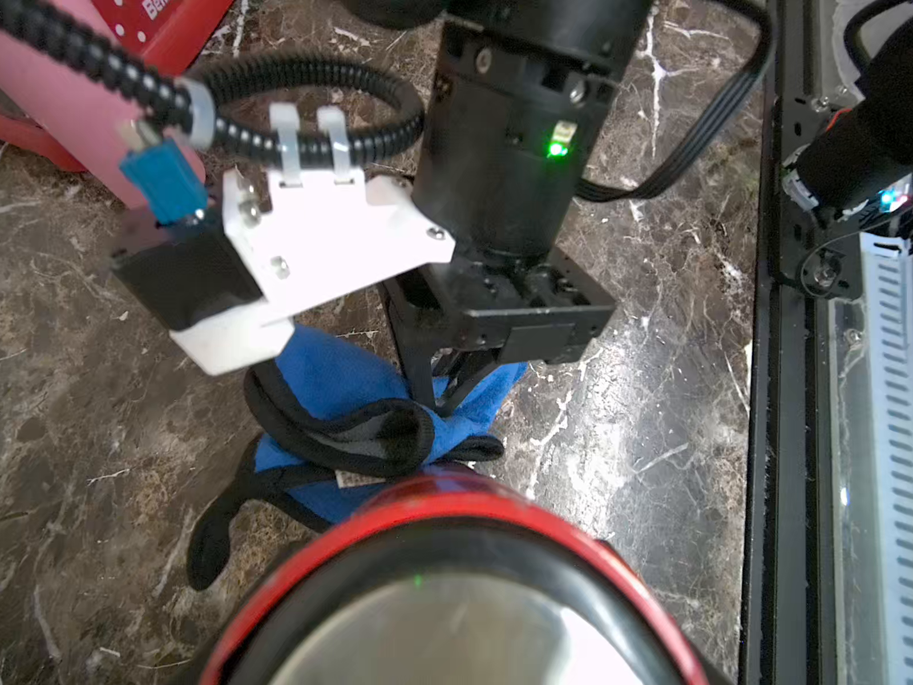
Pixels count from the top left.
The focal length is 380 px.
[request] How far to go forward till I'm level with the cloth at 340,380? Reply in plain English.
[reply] Counting only the direction the gripper points, the cloth at 340,380 is ahead of the jaw tips by 10.2 cm.
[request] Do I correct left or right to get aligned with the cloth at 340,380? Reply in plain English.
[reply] Relative to my fingers, the cloth at 340,380 is on my left.
